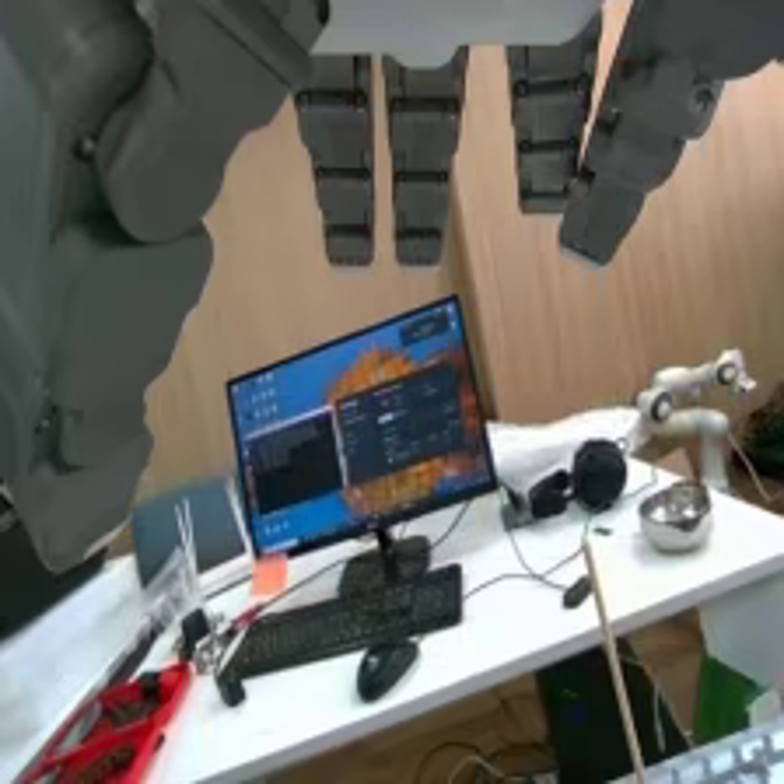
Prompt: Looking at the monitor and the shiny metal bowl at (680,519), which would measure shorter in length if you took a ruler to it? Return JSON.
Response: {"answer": "shiny metal bowl"}

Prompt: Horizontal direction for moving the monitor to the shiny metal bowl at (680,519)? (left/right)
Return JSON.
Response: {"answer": "right"}

